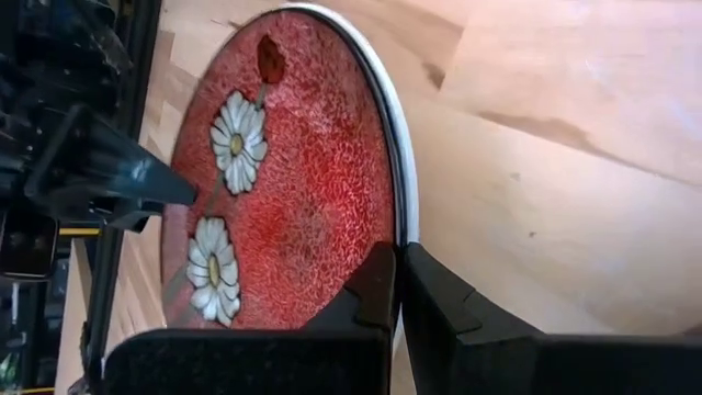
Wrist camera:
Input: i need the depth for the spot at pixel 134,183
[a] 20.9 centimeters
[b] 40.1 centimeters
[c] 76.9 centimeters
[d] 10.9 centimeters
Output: a
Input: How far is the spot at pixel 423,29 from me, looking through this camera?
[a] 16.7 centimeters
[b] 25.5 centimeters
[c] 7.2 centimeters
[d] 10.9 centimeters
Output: a
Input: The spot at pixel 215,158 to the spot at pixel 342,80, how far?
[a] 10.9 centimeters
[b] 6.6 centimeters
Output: a
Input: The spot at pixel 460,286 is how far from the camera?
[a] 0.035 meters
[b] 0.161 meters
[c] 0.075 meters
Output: c
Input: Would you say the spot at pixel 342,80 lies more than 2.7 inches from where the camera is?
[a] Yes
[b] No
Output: a
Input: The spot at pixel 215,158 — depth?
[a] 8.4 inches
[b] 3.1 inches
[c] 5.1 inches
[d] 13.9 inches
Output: a
